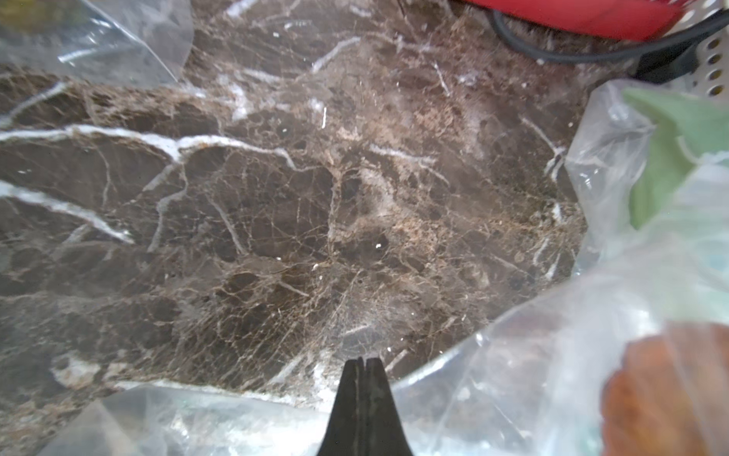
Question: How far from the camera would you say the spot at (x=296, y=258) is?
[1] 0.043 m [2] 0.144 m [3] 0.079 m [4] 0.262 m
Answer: 2

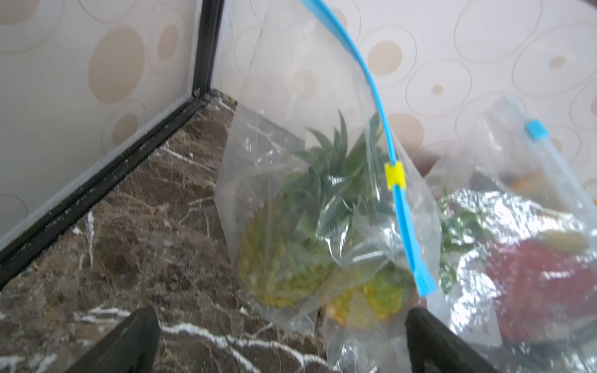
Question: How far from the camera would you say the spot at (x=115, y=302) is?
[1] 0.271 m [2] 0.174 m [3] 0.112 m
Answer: 1

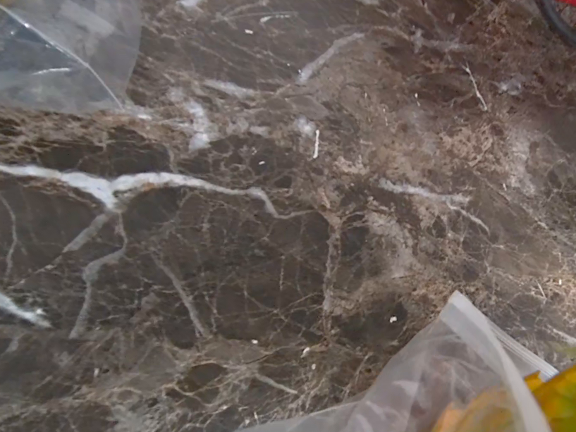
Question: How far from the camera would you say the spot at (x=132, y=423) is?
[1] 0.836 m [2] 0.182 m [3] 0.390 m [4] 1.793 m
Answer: 2

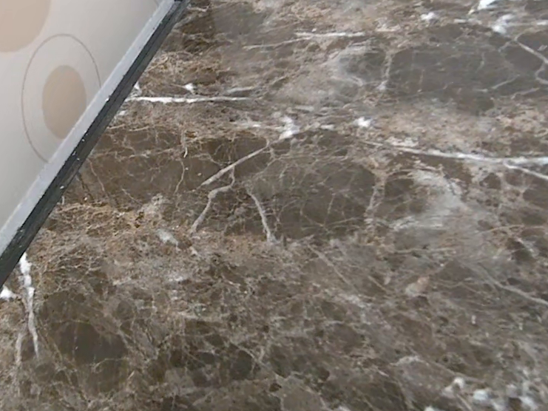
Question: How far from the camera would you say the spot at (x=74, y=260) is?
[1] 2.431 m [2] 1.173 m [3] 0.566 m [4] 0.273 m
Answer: 4

